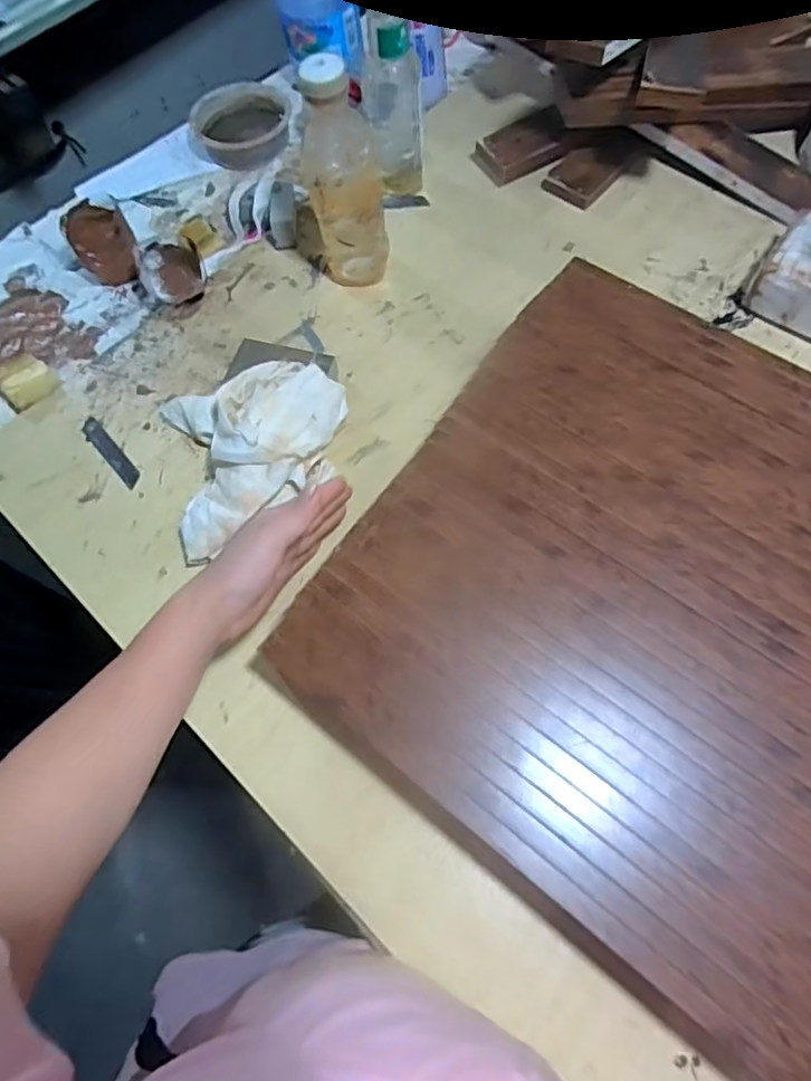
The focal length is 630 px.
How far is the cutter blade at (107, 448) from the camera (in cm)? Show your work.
Edges: (85, 421), (136, 485)
True size ≈ 8.0 cm
Apparent size = √((136 − 85)² + (485 − 421)²) = 82 px
Distance from the camera = focal length × true size ÷ apparent size = 630 × 8.0 ÷ 82 = 61.5 cm
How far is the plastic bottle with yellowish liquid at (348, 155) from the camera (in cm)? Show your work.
Edges: (341, 57), (341, 286)
True size ≈ 21.9 cm
Apparent size = 286 − 57 = 229 px
Distance from the camera = focal length × true size ÷ apparent size = 630 × 21.9 ÷ 229 = 60.2 cm
